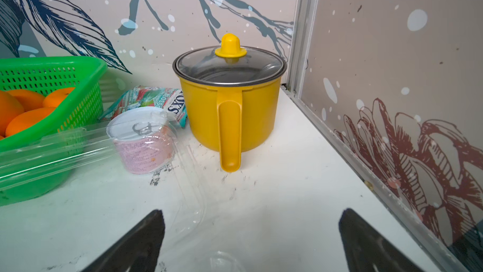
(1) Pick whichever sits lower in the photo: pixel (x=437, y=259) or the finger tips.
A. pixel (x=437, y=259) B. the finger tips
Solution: A
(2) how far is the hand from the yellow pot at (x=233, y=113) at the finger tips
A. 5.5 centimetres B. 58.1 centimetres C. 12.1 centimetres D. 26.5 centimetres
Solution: C
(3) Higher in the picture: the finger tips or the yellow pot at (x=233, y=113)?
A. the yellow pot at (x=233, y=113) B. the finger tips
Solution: A
